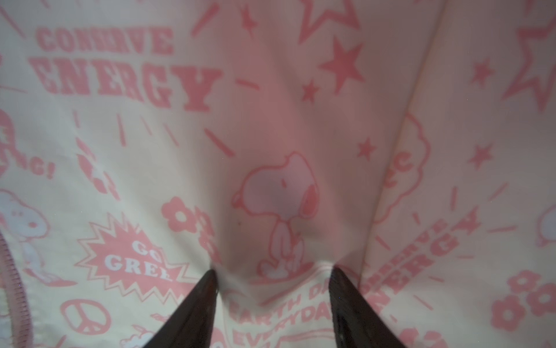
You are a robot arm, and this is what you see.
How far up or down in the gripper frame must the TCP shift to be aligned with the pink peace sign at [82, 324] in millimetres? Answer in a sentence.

The tool-frame vertical offset from the gripper line to the pink peace sign at [82, 324] comes out to 46 millimeters down.

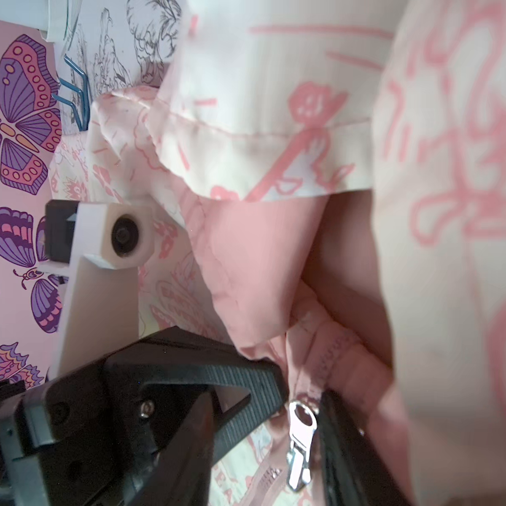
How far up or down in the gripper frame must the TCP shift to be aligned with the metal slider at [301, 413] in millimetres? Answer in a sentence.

The tool-frame vertical offset from the gripper line to the metal slider at [301, 413] comes out to 17 millimeters down.

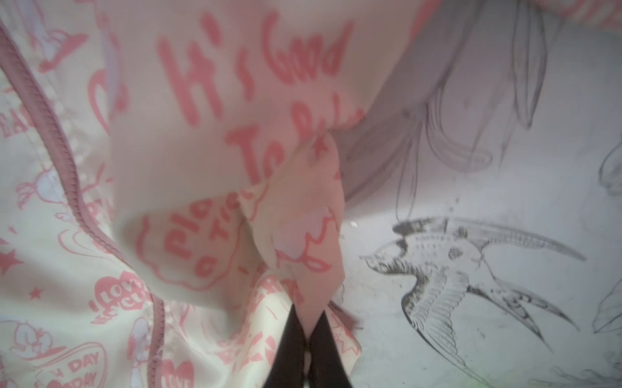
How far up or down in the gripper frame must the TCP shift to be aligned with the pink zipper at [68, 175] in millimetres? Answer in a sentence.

The tool-frame vertical offset from the gripper line to the pink zipper at [68, 175] comes out to 43 millimeters up.

